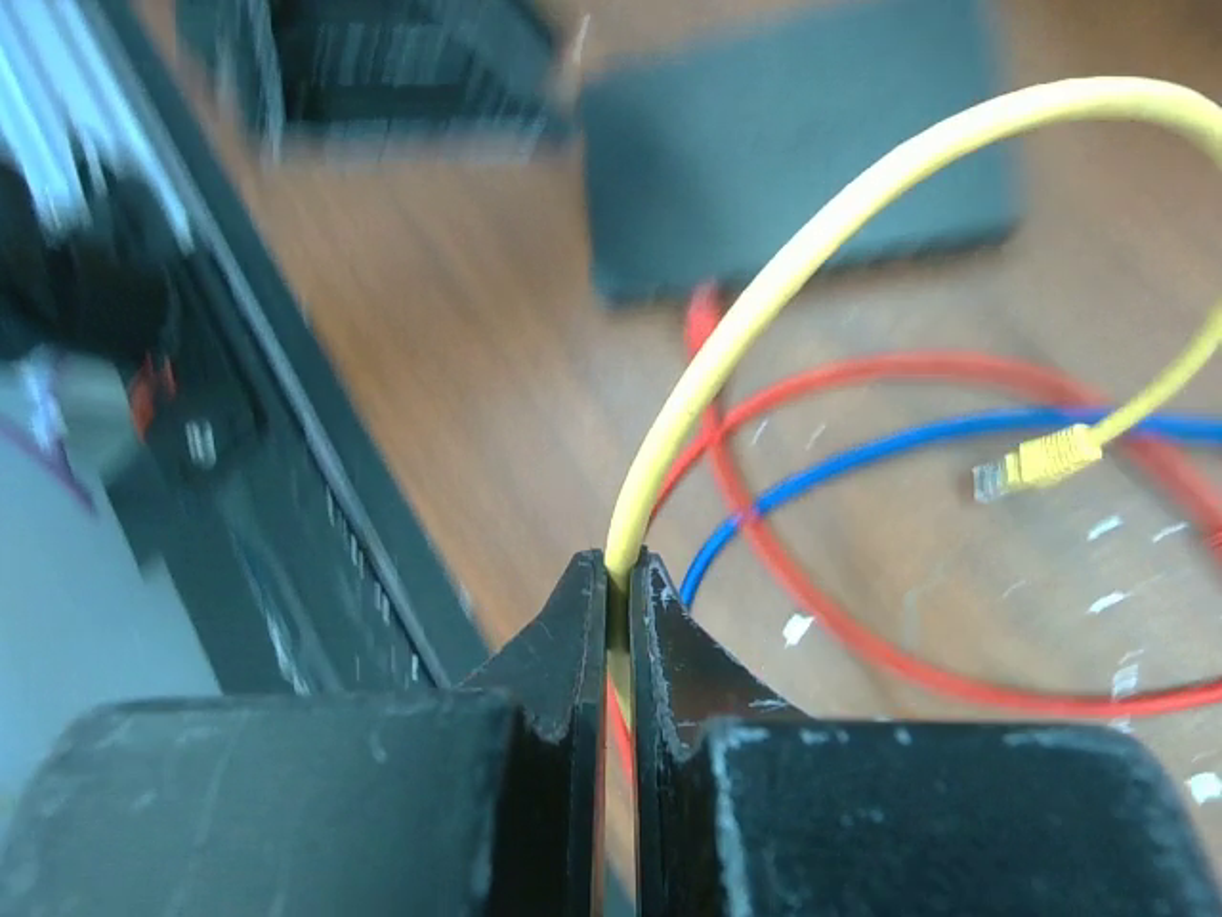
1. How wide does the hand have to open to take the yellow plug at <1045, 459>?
Around 0.017m across.
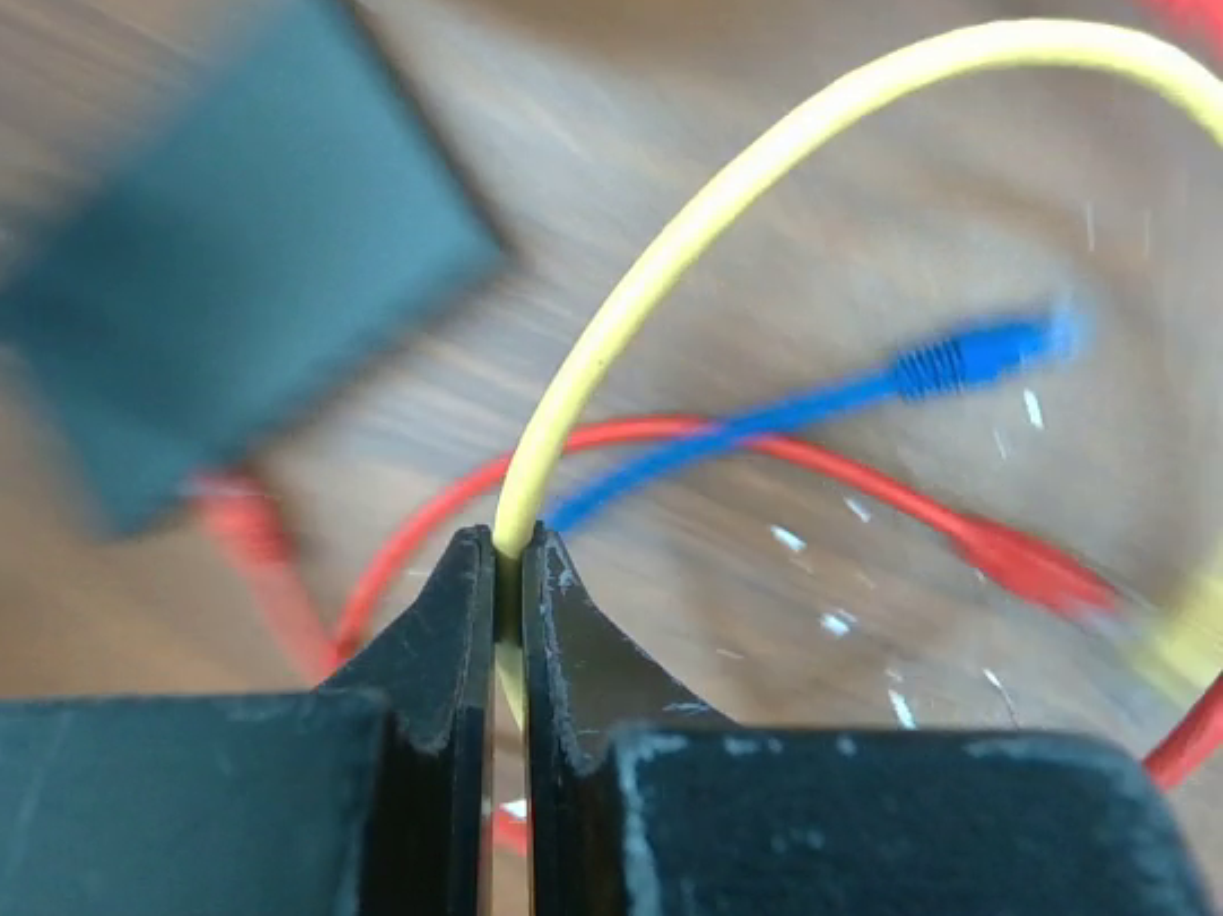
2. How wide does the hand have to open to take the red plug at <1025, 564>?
Around 0.015m across.
